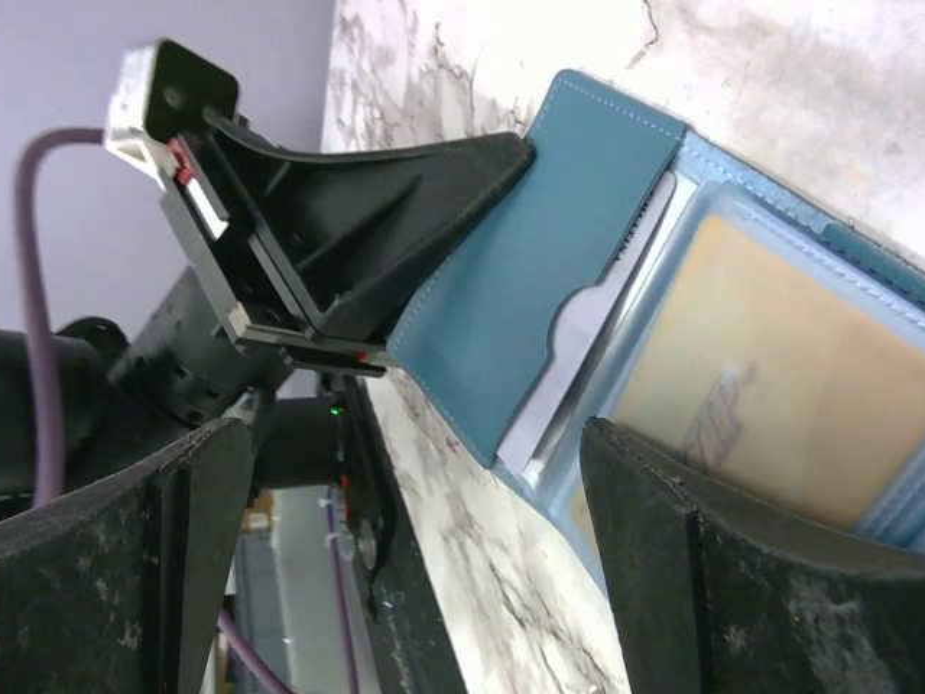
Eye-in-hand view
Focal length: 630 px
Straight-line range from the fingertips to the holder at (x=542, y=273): two inches.
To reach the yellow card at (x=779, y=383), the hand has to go right.
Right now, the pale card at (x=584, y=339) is two inches from the gripper tips.
